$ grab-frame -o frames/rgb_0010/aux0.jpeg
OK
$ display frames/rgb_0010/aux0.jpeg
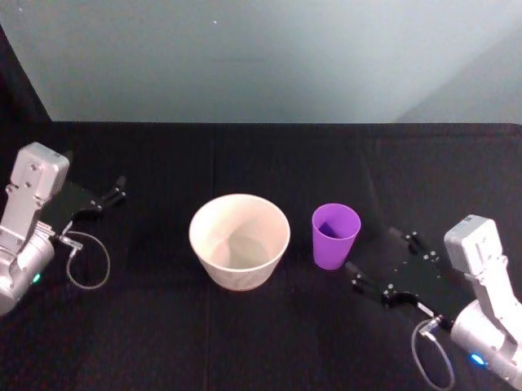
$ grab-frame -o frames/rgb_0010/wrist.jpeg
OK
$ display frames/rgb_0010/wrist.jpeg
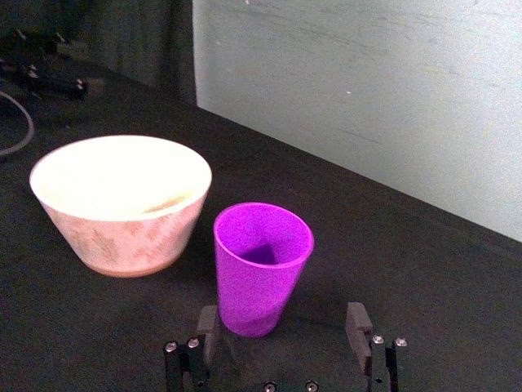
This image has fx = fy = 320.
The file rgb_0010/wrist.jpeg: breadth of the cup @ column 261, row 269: 5.5 centimetres
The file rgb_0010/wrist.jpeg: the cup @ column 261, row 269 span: 9.9 centimetres
